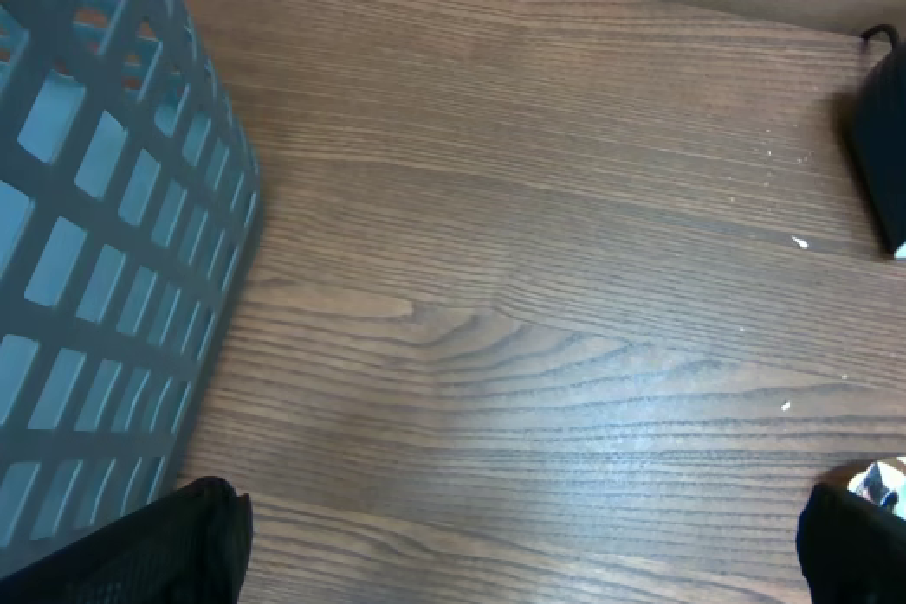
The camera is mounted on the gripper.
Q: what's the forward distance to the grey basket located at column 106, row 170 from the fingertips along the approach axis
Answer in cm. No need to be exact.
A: Roughly 11 centimeters
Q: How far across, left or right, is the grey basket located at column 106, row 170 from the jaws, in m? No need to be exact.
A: Left: 0.13 meters
